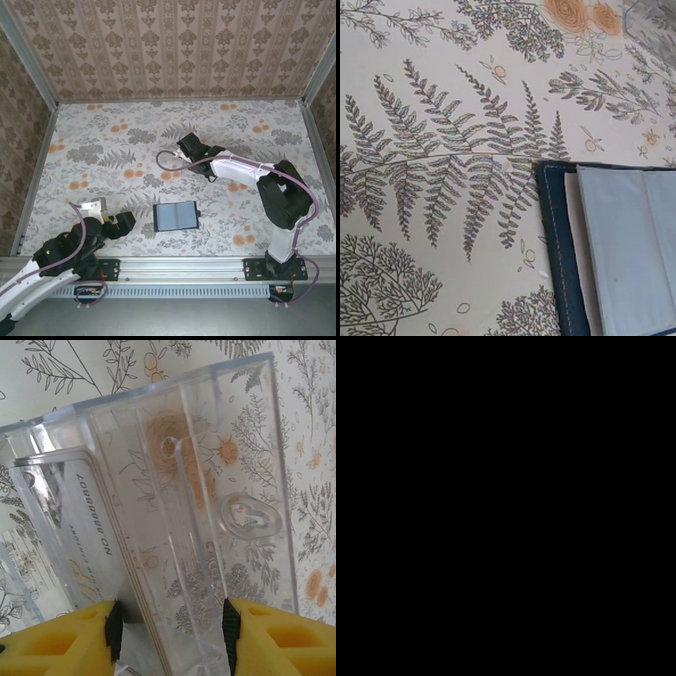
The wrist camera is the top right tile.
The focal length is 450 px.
Relative to the camera, is the card holder near <646, 264> nearer than the table near <385, 53>? Return a boolean. False
Is the point at <390, 299> more than 100 mm from where the picture was taken? Return a boolean. True
distance camera the point at <479, 127>
Answer in mm. Number only. 234
